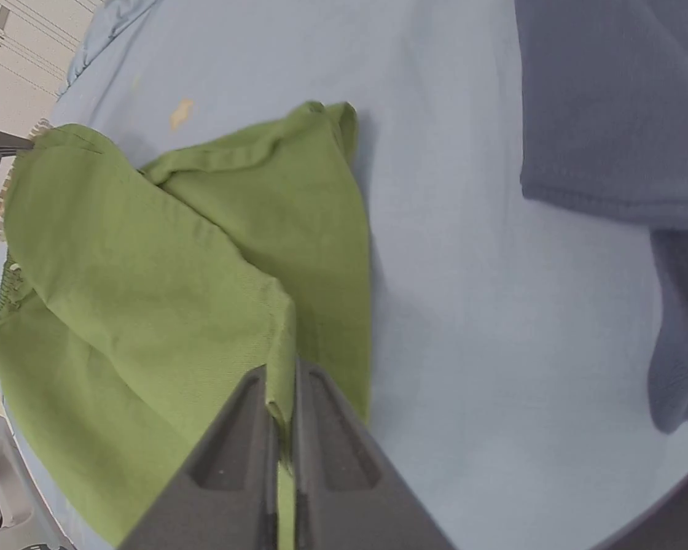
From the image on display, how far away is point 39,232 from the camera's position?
22.3cm

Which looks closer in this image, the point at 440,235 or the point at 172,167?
the point at 440,235

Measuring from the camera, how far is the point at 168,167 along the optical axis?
180mm

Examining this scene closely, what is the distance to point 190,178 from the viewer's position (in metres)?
0.176

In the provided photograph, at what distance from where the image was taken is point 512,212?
116 mm

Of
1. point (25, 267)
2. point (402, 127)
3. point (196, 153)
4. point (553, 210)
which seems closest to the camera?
point (553, 210)

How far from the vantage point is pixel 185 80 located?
261 millimetres

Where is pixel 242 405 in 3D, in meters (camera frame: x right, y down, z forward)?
(-0.024, 0.034, 0.077)

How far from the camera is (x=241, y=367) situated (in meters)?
0.130

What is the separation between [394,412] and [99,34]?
1.134 m

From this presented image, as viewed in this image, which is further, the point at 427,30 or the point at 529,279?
the point at 427,30

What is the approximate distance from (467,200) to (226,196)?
118 mm

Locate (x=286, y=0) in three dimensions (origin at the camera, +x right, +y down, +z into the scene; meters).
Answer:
(-0.041, -0.242, 0.214)

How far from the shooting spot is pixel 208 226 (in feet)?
0.508

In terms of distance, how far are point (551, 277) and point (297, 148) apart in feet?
0.396

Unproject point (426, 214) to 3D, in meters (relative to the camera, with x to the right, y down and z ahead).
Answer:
(0.034, -0.024, 0.130)

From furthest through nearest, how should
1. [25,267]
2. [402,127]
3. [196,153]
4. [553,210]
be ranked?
[25,267]
[196,153]
[402,127]
[553,210]

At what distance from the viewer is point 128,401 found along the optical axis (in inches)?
6.58

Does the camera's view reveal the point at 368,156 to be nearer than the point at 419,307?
No

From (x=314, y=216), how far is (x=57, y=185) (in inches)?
11.52

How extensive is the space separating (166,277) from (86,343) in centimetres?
11.3

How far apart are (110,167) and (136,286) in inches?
5.07

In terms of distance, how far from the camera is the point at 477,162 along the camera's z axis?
124 mm
